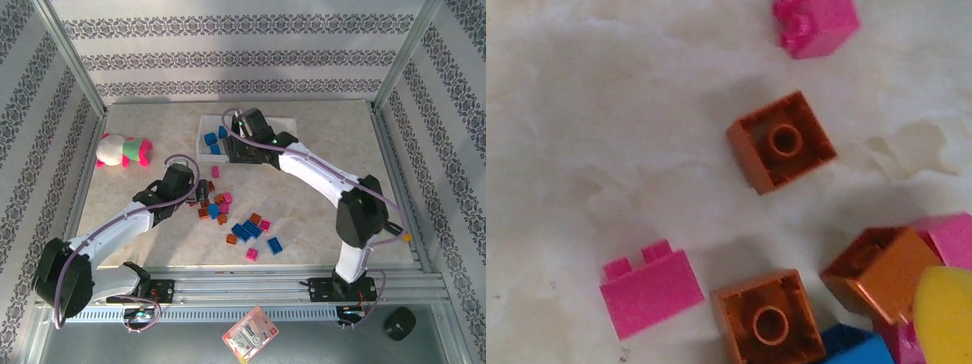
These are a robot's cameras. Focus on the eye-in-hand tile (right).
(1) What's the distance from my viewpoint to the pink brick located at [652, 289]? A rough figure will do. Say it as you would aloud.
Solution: One hundred seventy-one millimetres.
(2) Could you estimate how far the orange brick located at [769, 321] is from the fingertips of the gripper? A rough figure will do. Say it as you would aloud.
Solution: One hundred four millimetres.
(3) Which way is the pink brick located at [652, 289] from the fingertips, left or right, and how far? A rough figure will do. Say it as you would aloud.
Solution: Six millimetres left.
